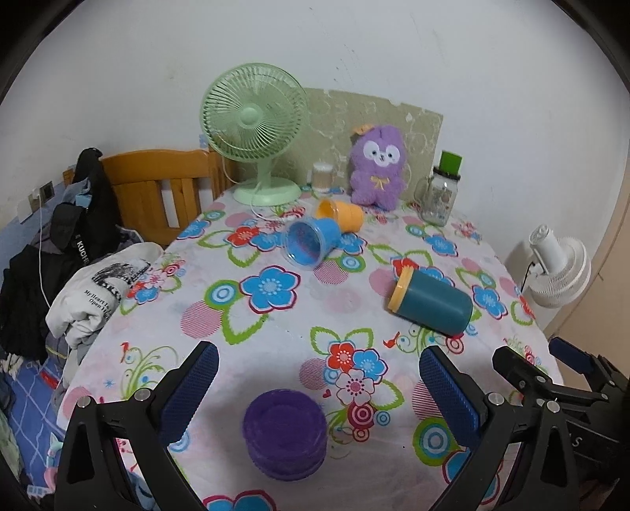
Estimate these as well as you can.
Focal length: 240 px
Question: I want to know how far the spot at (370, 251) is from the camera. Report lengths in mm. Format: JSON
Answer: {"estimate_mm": 428}

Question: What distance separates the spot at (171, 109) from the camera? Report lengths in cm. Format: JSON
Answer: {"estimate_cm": 51.7}

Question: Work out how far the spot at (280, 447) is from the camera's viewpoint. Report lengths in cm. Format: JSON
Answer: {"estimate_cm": 11.5}

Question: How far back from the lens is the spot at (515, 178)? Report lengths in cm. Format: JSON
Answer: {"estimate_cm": 55.2}

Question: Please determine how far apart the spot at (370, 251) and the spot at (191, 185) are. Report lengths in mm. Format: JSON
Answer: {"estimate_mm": 595}

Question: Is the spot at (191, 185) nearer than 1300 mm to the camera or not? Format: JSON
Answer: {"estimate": true}

